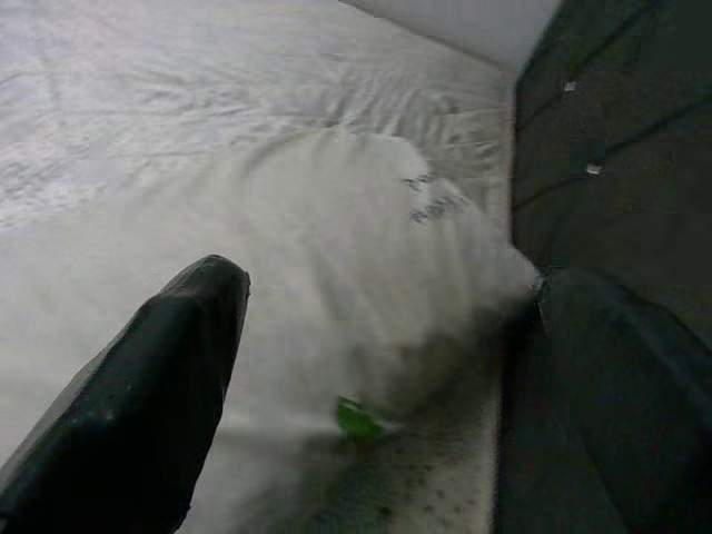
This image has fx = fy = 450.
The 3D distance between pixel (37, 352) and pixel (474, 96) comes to 962 mm.
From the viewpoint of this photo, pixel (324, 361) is 322 mm away.
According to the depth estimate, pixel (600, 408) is 81 mm from the camera.
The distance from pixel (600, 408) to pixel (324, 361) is 254 mm.
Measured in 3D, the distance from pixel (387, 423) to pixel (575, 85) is 619 mm.
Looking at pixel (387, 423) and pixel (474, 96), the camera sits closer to pixel (387, 423).
